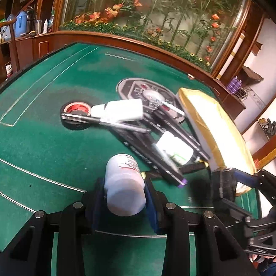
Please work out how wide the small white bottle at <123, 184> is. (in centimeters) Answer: Looks like 3.4 cm.
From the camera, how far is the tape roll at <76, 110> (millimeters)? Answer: The tape roll at <76, 110> sits about 221 mm away.
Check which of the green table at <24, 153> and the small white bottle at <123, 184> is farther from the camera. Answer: The green table is further.
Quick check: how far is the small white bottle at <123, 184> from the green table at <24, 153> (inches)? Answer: I get 6.2 in.
